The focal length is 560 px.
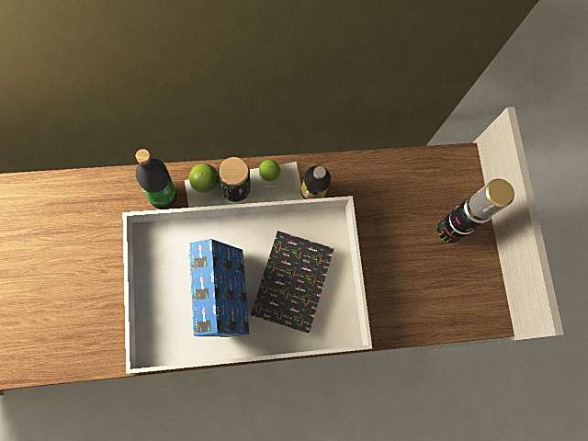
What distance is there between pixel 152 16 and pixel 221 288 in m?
0.629

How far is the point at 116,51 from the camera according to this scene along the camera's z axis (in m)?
1.335

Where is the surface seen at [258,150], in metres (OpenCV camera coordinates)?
(-0.128, -0.254, 2.018)

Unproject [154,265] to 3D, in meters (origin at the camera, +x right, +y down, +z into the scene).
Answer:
(-0.367, 0.120, 1.478)

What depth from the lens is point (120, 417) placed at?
7.017 feet

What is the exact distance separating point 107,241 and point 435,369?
1437 mm

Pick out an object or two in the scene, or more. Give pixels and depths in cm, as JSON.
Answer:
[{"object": "can", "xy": [491, 199], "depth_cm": 123.2}, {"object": "box", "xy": [218, 289], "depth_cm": 131.1}, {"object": "jar", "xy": [234, 179], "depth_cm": 140.2}, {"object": "bottle", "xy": [155, 181], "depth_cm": 133.0}]

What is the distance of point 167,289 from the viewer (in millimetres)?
1464

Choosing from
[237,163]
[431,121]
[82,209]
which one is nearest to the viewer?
[237,163]

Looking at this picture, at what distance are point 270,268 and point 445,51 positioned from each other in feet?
2.426

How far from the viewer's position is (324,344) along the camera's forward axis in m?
1.457

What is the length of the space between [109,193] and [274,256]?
48.2cm

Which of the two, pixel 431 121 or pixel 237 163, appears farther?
pixel 431 121

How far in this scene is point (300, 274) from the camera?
4.823 feet

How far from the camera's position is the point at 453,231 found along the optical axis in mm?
1468

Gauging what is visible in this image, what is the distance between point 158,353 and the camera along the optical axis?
1421 millimetres

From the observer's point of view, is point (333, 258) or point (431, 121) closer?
point (333, 258)

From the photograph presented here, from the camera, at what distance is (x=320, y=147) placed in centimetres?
205.1
